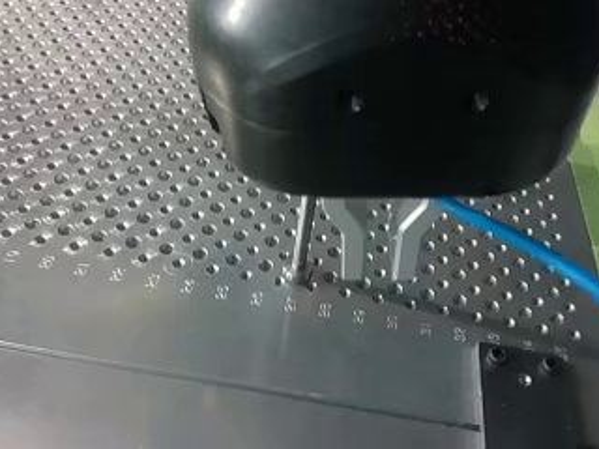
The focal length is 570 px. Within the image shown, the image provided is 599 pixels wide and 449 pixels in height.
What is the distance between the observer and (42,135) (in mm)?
403

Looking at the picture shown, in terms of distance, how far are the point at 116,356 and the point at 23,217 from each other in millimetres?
115

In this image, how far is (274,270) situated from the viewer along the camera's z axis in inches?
13.52

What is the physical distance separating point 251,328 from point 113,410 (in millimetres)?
80

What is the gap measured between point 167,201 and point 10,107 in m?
0.147

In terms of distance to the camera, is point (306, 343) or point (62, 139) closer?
point (306, 343)

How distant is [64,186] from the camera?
373 millimetres

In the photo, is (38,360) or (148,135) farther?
(148,135)

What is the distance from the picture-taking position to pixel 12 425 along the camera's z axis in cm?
26.9

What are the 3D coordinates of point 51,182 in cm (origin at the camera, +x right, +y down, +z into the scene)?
(-15.7, -2.6, 37.4)

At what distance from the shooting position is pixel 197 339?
307 millimetres

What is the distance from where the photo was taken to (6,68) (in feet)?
1.477

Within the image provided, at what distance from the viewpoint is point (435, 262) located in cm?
35.8

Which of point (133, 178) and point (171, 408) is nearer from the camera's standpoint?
point (171, 408)

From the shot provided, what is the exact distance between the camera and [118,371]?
0.291 m

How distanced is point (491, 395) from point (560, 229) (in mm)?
154

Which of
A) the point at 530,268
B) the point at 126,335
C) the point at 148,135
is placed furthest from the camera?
the point at 148,135

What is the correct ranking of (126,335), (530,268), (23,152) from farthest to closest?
(23,152)
(530,268)
(126,335)

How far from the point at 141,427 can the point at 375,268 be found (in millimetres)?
160

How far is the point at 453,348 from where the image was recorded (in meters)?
0.317

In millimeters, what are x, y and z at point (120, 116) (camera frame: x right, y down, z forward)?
(-130, -78, 427)

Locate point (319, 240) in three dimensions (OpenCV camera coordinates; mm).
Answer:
(13, 10, 366)

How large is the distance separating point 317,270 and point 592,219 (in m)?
0.210
